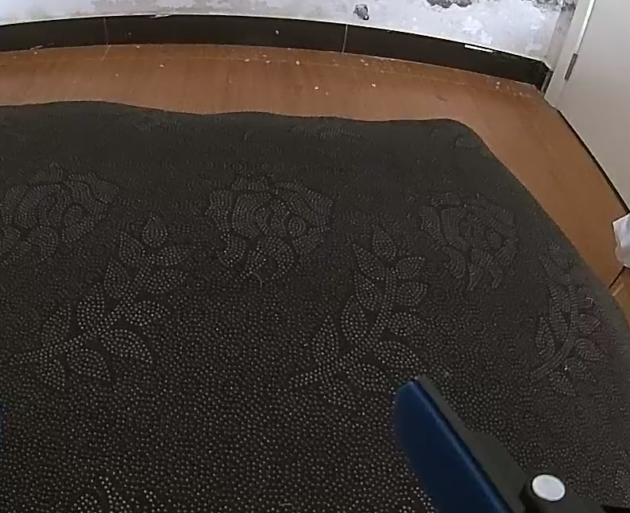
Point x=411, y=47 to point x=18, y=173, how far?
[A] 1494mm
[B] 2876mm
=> A
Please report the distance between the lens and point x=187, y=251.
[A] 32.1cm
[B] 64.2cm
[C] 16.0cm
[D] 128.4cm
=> A
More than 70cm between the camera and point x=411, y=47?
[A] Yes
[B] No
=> A
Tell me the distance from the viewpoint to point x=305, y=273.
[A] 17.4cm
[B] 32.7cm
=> B
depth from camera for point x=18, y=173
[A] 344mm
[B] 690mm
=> A
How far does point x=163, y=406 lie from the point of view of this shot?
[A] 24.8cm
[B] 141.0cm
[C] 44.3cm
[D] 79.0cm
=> A
